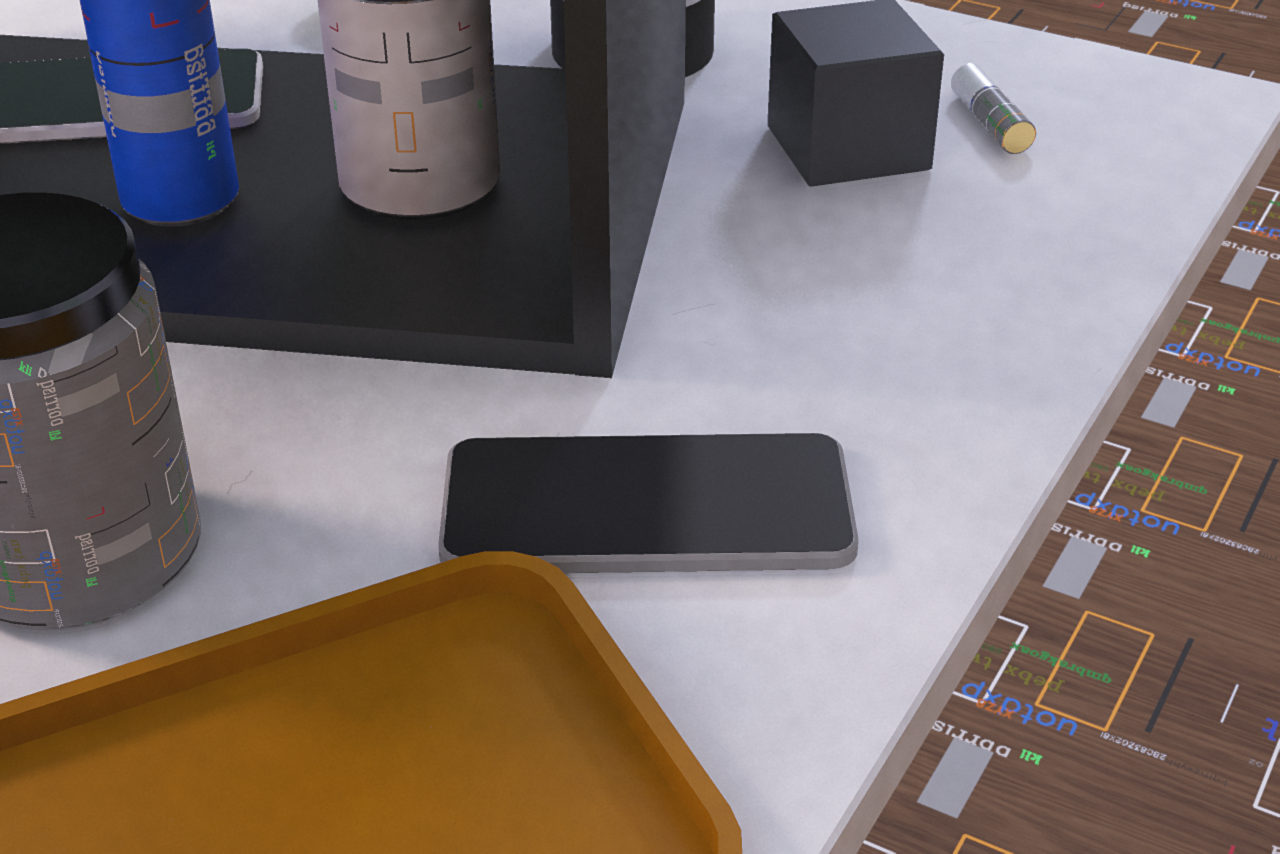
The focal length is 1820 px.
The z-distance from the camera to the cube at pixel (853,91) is 84.4 cm.
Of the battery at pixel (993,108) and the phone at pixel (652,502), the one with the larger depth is the battery.
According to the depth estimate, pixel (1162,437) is 219.4 cm from the camera.
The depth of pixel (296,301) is 76.5 cm.
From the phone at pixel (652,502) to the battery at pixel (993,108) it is 34.0 cm.
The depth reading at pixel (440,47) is 76.8 cm.
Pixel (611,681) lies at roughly 59.3 cm from the camera.
